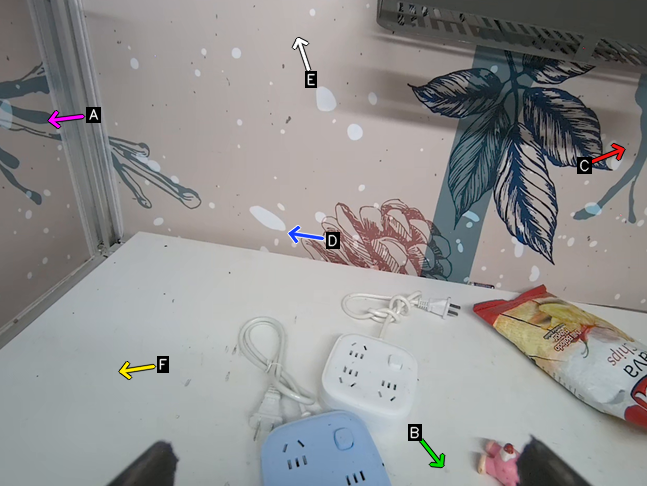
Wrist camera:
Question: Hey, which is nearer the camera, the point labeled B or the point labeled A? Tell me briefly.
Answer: The point labeled B, it seems.

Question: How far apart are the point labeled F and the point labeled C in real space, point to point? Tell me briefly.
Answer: Best guess: 72.7 centimetres.

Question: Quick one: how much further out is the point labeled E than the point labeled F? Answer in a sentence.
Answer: It's 11.4 centimetres farther away.

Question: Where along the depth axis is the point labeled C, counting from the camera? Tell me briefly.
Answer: Roughly 51.0 centimetres from the viewpoint.

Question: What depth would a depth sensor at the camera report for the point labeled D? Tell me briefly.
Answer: About 61.7 centimetres from the camera.

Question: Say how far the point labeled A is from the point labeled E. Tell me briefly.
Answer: Approximately 35.9 centimetres.

